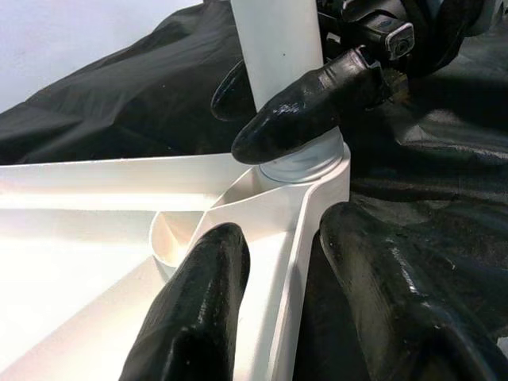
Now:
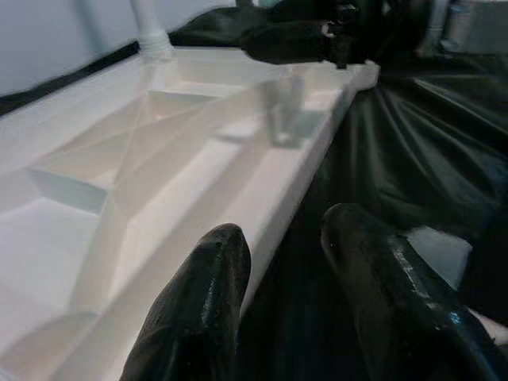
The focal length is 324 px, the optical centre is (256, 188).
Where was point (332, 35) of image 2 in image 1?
moved
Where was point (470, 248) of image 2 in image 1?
out of view
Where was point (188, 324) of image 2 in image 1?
on the gripper
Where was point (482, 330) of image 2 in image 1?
on the gripper
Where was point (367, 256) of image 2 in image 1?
on the gripper
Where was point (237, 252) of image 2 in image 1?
on the gripper
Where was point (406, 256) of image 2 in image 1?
on the gripper
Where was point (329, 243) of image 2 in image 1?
on the gripper
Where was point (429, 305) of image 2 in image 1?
on the gripper
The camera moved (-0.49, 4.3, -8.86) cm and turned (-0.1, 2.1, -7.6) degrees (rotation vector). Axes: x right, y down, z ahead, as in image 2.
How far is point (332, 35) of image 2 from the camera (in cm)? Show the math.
In image 1: it moved, so can't triangulate
Depth by eye ≈ 20.2 cm
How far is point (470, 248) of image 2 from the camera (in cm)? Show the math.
In image 1: out of view, so can't triangulate
Depth by eye ≈ 20.1 cm
